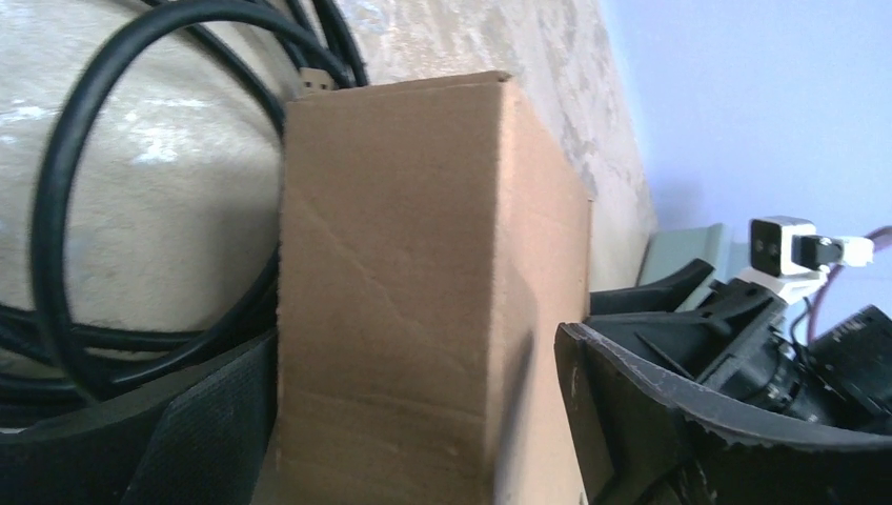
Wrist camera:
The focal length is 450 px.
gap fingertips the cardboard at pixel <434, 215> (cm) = 5
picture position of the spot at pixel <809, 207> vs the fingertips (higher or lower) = higher
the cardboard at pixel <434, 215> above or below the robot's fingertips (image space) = above
